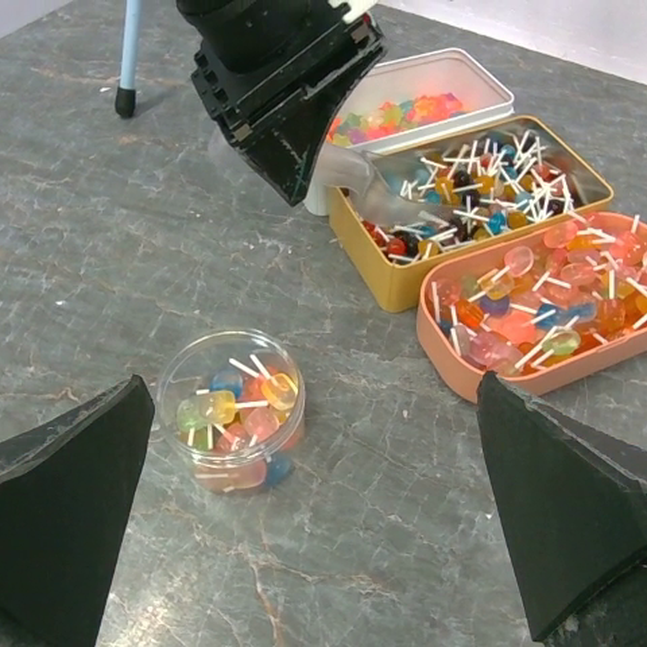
**The distance from the gripper fingertips to the pink tray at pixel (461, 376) is what?**
229 mm.

